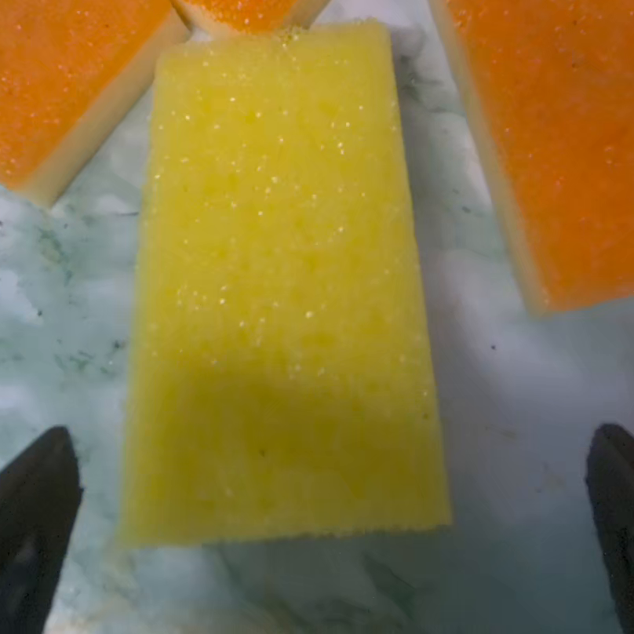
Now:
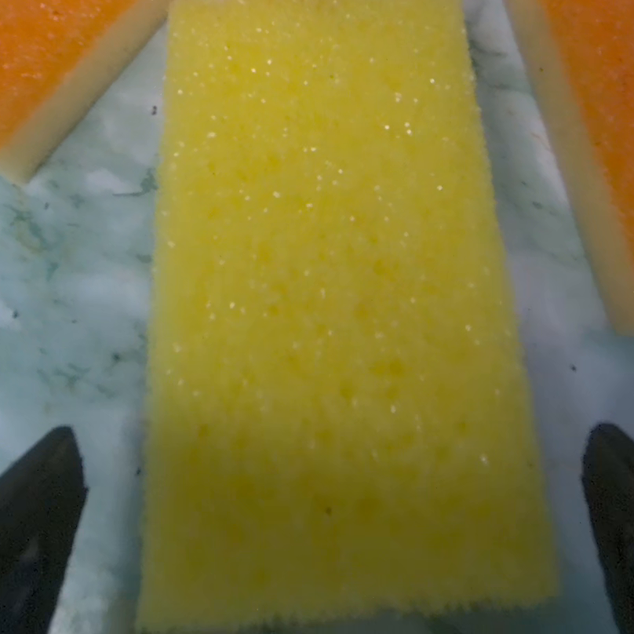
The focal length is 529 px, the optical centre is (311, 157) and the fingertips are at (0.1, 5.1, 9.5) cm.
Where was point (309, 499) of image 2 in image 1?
[249, 445]
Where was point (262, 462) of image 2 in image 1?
[214, 416]
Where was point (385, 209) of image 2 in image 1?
[319, 213]
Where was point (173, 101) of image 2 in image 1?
[155, 135]
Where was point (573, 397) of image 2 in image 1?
[492, 372]
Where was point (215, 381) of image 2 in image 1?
[180, 353]
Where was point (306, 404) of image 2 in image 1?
[250, 370]
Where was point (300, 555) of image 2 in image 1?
[240, 488]
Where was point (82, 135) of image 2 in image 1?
[94, 168]
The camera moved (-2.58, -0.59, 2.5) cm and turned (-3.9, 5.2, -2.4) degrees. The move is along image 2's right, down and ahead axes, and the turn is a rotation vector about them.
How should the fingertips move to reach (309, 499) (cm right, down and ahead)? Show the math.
Match in image 1: (249, 445)
Lens distortion: small
Corrected for the turn = (249, 445) rotated by (3.9, -5.2, 2.4) degrees = (191, 400)
Disparity in x = 191 - 309 = -118 px
Pixels from centre = 191 - 311 = -120 px
Depth = (focal length * move right - pixels from centre * move ahead) / disparity = (529 * (-2.58) - (-120) * 2.5) / (-118) = (-1364.82 - (-300)) / (-118) = -1064.82 / (-118) = 9.0 cm
Right of the camera ~ 0.0 cm
Down from the camera ~ 5.4 cm
From the fingertips = (right, down, depth) - fingertips = (0.0, 5.4, 9.0) - (0.1, 5.1, 9.5) = (-0.1, 0.3, -0.5) cm
Between the fingers? yes
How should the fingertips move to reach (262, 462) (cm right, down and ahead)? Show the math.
Match in image 1: (214, 416)
Lens distortion: small
Corrected for the turn = (214, 416) rotated by (3.9, -5.2, 2.4) degrees = (157, 373)
Disparity in x = 157 - 262 = -105 px
Pixels from centre = 157 - 311 = -154 px
Depth = (focal length * move right - pixels from centre * move ahead) / disparity = (529 * (-2.58) - (-154) * 2.5) / (-105) = (-1364.82 - (-385)) / (-105) = -979.82 / (-105) = 9.3 cm
Right of the camera ~ -0.9 cm
Down from the camera ~ 5.0 cm
From the fingertips = (right, down, depth) - fingertips = (-0.9, 5.0, 9.3) - (0.1, 5.1, 9.5) = (-1.0, -0.1, -0.2) cm
Between the fingers? yes
